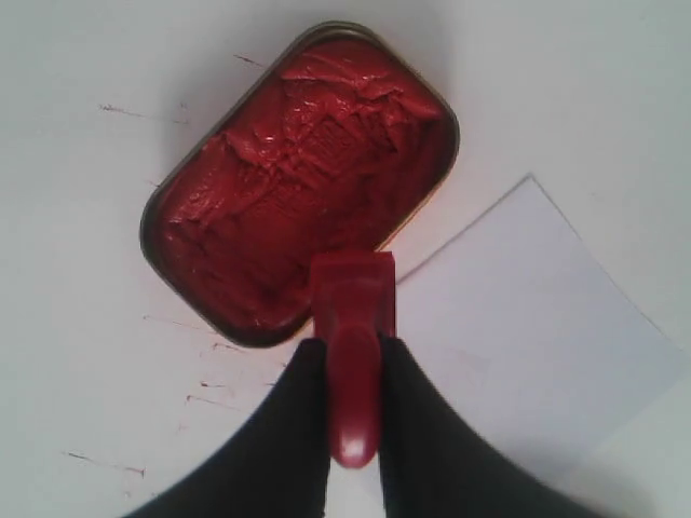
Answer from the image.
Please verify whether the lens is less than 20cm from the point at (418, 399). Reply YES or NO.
YES.
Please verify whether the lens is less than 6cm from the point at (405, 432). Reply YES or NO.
NO.
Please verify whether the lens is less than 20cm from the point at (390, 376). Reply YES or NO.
YES.
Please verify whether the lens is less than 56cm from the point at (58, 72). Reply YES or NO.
YES.
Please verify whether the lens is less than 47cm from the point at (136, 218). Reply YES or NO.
YES.
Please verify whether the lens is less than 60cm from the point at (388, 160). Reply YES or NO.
YES.
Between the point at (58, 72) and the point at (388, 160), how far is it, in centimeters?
16.0cm.
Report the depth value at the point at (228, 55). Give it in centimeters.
24.4cm.
